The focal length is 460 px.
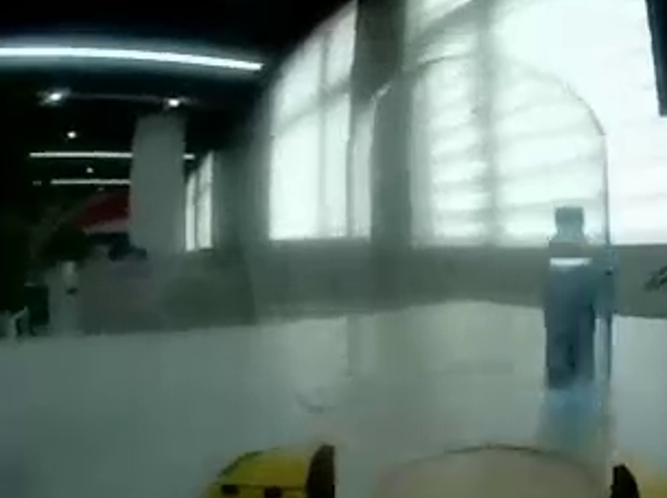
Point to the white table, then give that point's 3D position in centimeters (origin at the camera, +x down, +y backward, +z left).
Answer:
[106,429], at (18.8, -44.6, 27.0)

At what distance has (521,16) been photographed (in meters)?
1.690

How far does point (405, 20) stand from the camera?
2.561 m

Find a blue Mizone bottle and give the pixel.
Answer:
[569,324]

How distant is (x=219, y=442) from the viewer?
1.377 ft

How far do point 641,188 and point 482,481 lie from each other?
1327 millimetres

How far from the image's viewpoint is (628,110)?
4.092 ft

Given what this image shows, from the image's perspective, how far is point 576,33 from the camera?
1.428m

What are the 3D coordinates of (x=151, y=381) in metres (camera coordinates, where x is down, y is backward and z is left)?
(0.186, -0.639, 0.284)

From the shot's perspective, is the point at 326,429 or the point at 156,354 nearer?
the point at 326,429

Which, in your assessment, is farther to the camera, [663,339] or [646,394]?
[663,339]

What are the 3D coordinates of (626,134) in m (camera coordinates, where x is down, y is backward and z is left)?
(-0.396, -1.263, -0.935)

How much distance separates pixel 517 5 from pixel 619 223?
109.7cm

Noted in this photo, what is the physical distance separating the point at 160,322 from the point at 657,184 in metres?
1.462

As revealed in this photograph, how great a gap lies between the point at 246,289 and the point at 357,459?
0.834 metres

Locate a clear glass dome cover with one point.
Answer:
(480, 243)

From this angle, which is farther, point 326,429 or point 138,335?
point 138,335

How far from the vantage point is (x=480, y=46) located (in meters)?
1.939

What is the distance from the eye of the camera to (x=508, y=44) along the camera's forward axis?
5.801 ft

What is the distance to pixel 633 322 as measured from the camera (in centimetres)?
82.1
